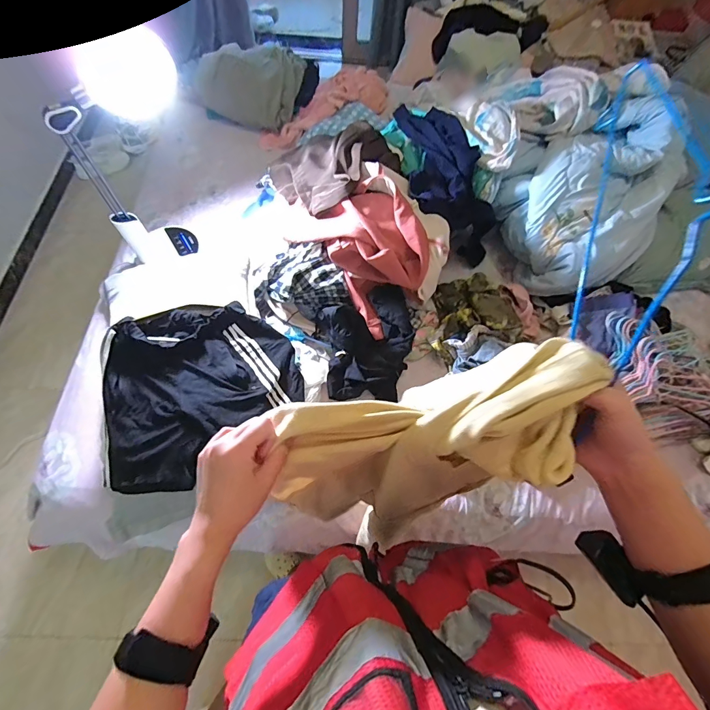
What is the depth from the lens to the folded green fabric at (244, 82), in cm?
139.8
